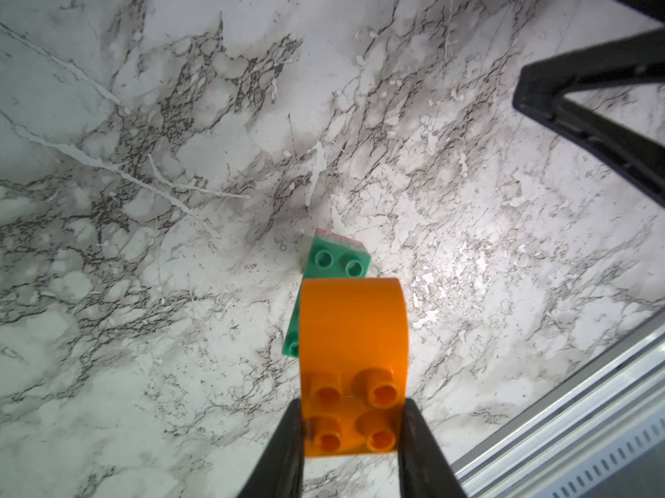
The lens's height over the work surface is 23 cm.
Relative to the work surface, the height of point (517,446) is 0 cm.
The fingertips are 15 cm off the work surface.
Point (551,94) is 13 cm above the work surface.
